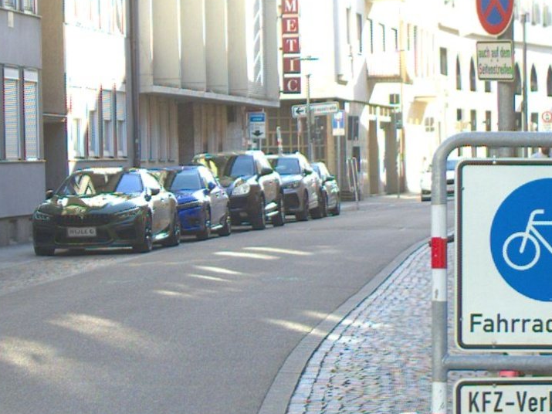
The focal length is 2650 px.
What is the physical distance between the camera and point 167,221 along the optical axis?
4275 centimetres

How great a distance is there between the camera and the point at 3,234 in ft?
148

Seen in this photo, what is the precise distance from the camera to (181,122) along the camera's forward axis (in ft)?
209

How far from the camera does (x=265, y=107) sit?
7661 cm

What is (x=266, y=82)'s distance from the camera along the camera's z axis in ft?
242

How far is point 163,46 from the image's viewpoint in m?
59.5

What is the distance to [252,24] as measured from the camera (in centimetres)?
7369

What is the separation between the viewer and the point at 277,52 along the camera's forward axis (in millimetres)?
77579
